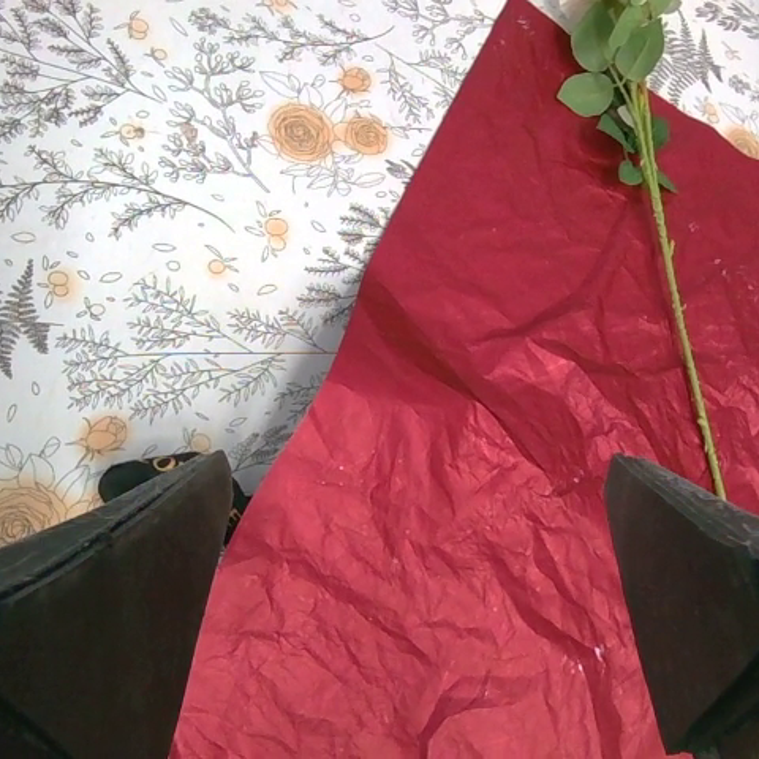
If I'm looking through this camera, how far away is the stem located at x=639, y=101?
[1] 71.9 centimeters
[2] 32.1 centimeters
[3] 48.0 centimeters
[4] 107.6 centimeters
[3]
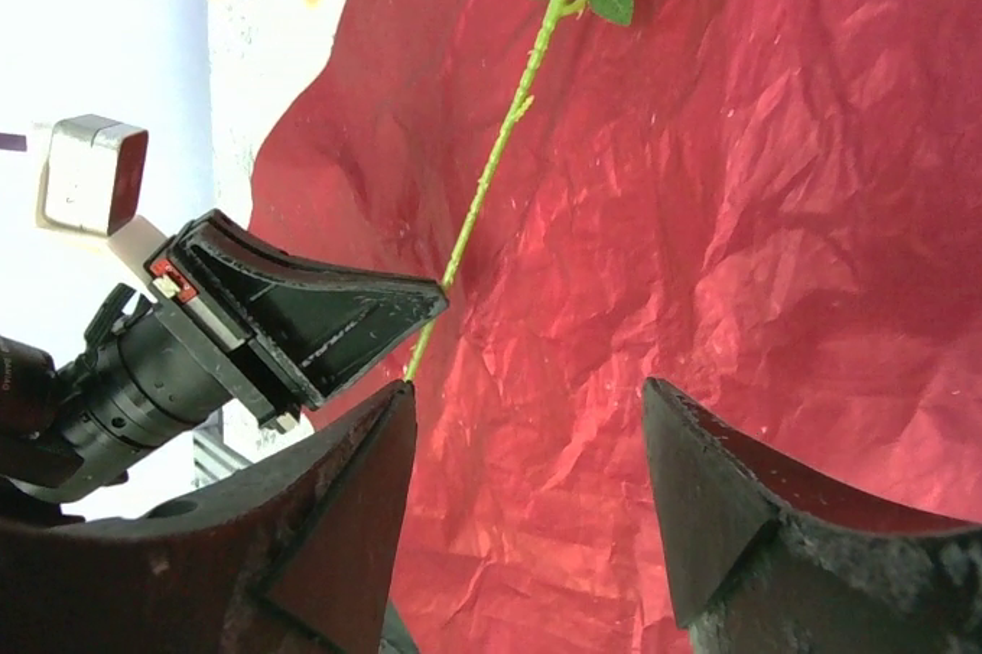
If I'm looking through this camera, how far away is the stem located at x=540, y=41?
[1] 58.1 centimeters
[2] 32.3 centimeters
[2]
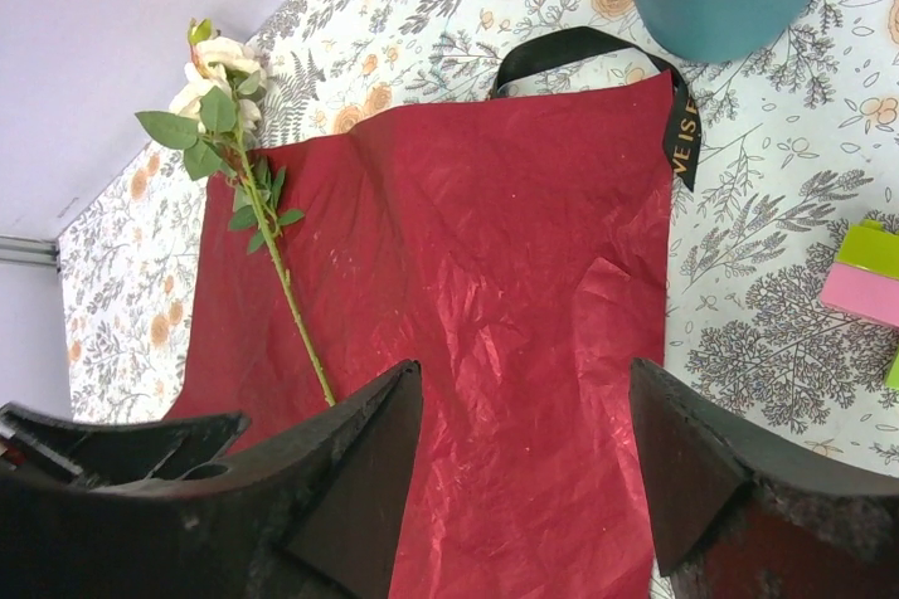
If I'm looking through this camera, how far away is the teal vase located at x=709, y=27?
[1] 49.7 centimeters
[2] 86.6 centimeters
[3] 28.5 centimeters
[4] 16.4 centimeters
[3]
